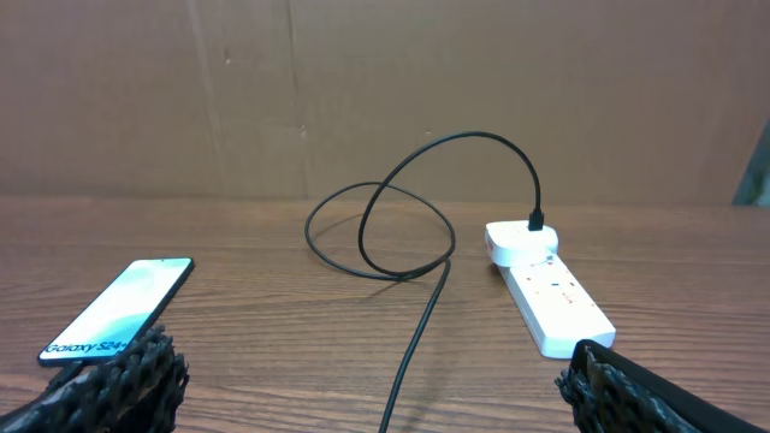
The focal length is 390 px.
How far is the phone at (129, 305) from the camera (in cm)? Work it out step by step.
True size ≈ 15.1 cm
Endpoints: (73, 361), (176, 259)
Size in the image = sqrt((176 - 73)^2 + (361 - 259)^2) = 145 px
Depth = focal length * true size / size in the image = 390 * 15.1 / 145 = 40.6 cm
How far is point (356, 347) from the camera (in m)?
0.347
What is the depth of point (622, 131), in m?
0.562
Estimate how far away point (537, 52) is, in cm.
52.7
